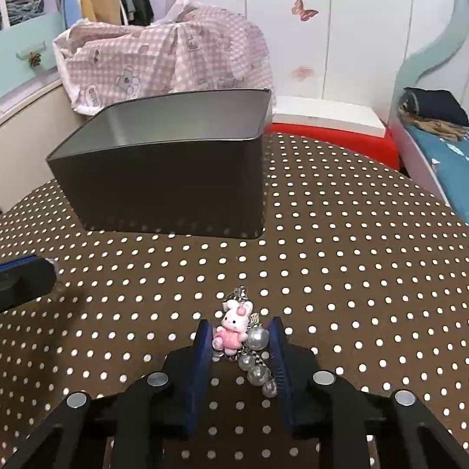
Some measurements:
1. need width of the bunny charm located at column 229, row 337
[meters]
0.012 m
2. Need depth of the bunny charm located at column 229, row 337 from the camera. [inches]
4.6 in
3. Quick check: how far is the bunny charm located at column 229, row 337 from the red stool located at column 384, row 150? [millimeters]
1219 mm
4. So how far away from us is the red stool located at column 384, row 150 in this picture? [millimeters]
992 mm
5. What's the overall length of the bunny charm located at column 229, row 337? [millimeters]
25 mm
